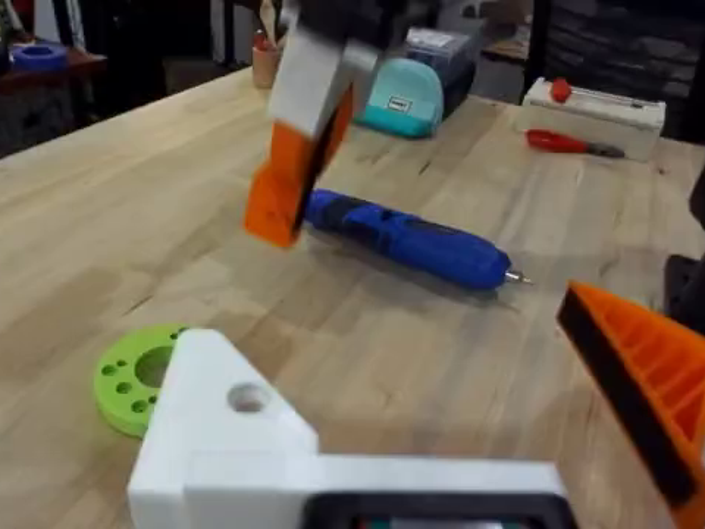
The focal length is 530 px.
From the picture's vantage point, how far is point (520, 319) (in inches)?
17.73

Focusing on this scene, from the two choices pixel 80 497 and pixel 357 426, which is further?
pixel 357 426

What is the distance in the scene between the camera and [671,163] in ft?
2.422

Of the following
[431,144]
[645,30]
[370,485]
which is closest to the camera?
[370,485]

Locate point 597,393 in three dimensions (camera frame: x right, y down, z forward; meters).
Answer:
(0.172, 0.091, 0.391)

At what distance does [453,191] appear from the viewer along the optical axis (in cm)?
62.5

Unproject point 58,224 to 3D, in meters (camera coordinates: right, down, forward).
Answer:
(-0.289, -0.040, 0.506)

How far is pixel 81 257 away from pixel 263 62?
0.518 metres

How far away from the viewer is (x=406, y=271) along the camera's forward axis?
49.3 cm

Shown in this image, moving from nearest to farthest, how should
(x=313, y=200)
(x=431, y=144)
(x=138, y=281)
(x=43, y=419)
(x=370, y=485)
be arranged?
(x=370, y=485) → (x=43, y=419) → (x=138, y=281) → (x=313, y=200) → (x=431, y=144)

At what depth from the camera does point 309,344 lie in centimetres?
40.4

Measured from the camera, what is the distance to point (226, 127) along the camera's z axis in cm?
72.9

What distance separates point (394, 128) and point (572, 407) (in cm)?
46.9

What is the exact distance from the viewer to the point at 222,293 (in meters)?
0.445

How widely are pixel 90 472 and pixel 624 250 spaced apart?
50.9 cm

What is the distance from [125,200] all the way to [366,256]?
0.863ft

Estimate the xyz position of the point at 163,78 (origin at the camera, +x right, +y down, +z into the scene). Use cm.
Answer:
(-78.6, -77.3, 218.2)

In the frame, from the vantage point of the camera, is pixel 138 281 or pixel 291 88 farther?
pixel 138 281

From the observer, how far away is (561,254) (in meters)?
0.534

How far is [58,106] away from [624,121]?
255.6 centimetres

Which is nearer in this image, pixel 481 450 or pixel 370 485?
pixel 370 485

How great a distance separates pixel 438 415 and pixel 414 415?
0.016 m

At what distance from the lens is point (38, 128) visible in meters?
2.443
